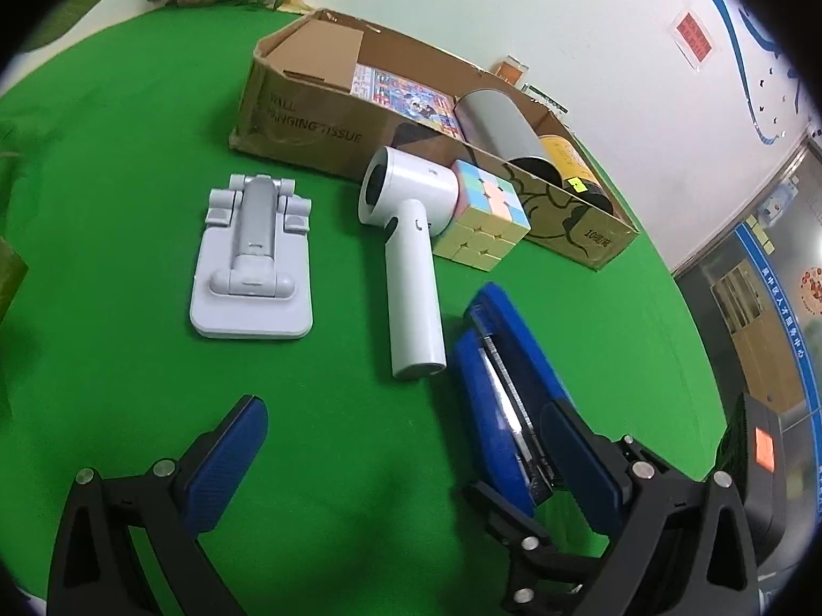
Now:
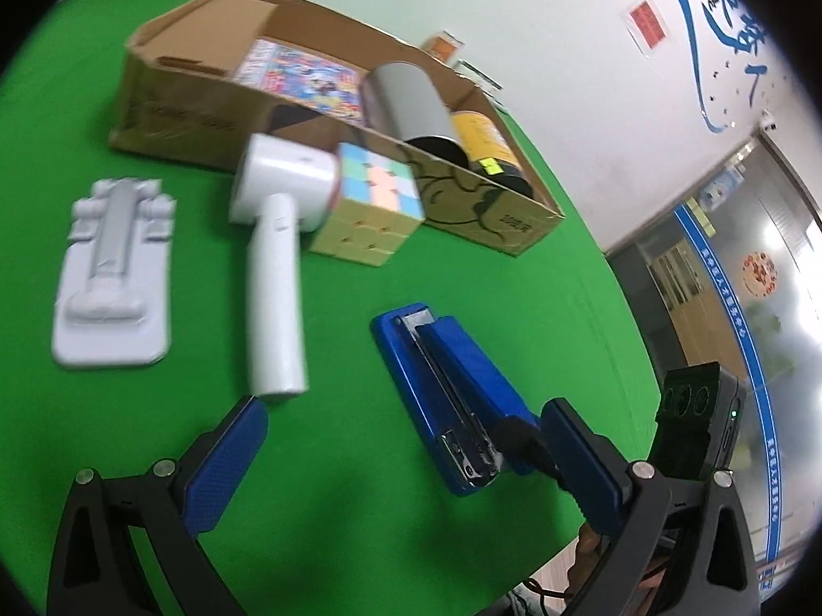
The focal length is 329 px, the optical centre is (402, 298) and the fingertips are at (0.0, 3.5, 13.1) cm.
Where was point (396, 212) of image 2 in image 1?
[510, 222]
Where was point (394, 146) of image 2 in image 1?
[501, 165]
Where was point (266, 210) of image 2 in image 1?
[404, 212]
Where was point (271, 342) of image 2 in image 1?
[418, 321]
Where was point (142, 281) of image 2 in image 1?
[286, 265]
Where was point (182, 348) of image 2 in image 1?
[323, 326]
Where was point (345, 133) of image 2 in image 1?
[460, 151]
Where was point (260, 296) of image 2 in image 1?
[405, 283]
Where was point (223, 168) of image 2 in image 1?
[344, 176]
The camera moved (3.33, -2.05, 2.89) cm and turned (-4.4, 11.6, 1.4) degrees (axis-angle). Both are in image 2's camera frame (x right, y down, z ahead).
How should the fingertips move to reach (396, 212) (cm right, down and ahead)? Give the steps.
Same point in image 1: (510, 222)
Lens distortion: too large to triangulate
Depth ≈ 19.9 cm
Right of the camera = (x - centre x) · depth / focal length = (396 - 402) · 19.9 / 329 = -0.4 cm
Down from the camera = (y - centre y) · depth / focal length = (212 - 298) · 19.9 / 329 = -5.2 cm
From the fingertips = (right, down, depth) - fingertips = (-0.4, -5.2, 19.9) - (0.0, 3.5, 13.1) = (-0.4, -8.7, 6.8) cm
Between the fingers? no
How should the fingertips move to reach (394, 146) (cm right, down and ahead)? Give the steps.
Same point in image 1: (501, 165)
Lens distortion: too large to triangulate
Depth ≈ 21.8 cm
Right of the camera ≈ -0.6 cm
Down from the camera ≈ -10.9 cm
From the fingertips = (right, down, depth) - fingertips = (-0.6, -10.9, 21.8) - (0.0, 3.5, 13.1) = (-0.6, -14.4, 8.7) cm
Between the fingers? no
